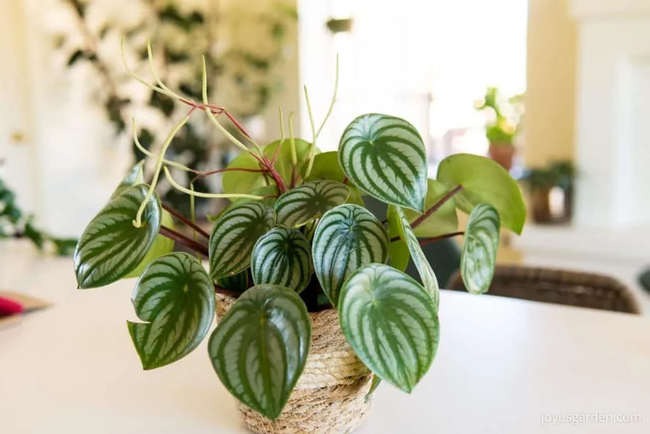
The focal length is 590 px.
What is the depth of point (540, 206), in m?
2.52
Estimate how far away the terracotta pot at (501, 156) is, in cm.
272.5
